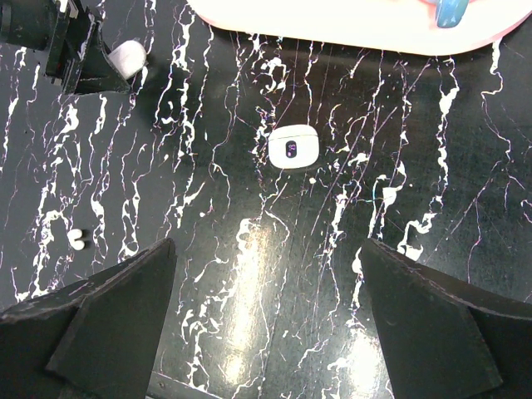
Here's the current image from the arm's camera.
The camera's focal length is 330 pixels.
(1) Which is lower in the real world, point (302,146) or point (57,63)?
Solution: point (302,146)
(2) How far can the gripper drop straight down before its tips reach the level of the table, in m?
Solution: 0.20 metres
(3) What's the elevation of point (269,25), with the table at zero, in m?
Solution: 0.02 metres
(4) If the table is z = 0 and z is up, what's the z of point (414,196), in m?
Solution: 0.00 metres
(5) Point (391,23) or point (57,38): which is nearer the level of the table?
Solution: point (391,23)
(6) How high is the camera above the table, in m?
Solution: 0.35 metres
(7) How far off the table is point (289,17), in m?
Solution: 0.03 metres
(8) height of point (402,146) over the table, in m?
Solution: 0.00 metres
